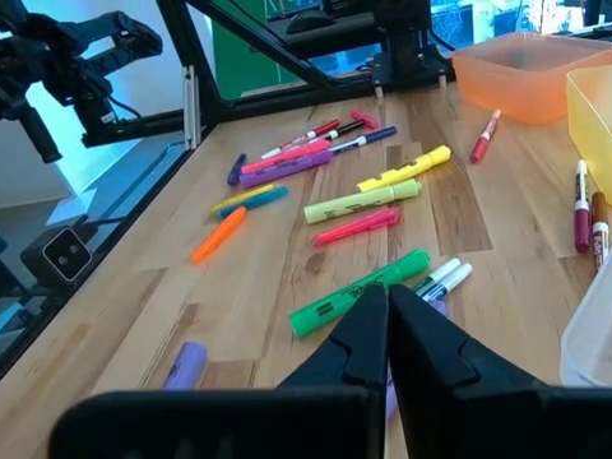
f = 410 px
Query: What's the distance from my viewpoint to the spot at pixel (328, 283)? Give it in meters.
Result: 0.343 meters
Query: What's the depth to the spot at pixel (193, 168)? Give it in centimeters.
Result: 63.5 centimeters
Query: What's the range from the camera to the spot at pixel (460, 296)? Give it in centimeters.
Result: 29.1 centimeters
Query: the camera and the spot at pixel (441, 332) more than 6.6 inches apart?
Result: nope
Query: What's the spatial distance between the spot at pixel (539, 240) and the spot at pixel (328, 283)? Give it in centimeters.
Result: 17.6 centimeters
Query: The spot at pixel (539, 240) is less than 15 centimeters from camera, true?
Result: nope
